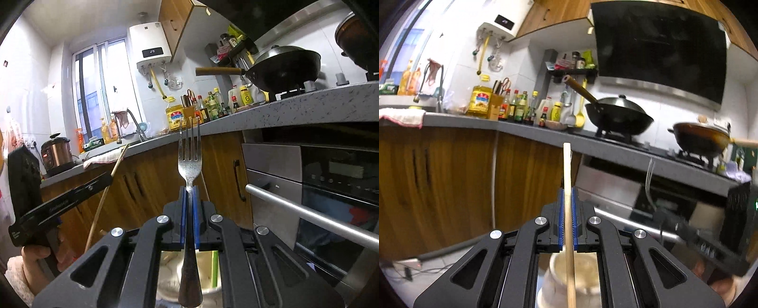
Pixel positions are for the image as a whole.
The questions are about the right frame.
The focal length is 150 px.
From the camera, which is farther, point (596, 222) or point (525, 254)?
point (596, 222)

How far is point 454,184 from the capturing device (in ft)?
1.694

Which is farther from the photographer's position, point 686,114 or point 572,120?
point 572,120

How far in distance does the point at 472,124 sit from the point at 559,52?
3.467 feet

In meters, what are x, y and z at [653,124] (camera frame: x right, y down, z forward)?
(0.537, -0.206, 0.800)

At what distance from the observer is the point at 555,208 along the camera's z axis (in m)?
0.091

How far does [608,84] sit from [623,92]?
13.2 cm

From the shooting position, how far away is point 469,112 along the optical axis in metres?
0.831

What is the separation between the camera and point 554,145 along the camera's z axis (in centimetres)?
46.6

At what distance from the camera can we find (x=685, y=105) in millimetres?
674

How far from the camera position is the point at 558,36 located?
0.837 meters

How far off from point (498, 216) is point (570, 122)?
812 millimetres

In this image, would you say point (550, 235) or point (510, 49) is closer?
point (550, 235)

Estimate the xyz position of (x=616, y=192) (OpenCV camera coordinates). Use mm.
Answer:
(137, 102, 401)

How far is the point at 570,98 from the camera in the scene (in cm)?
104.2

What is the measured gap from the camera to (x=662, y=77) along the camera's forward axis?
0.654 metres

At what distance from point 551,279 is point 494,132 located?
2.278 feet
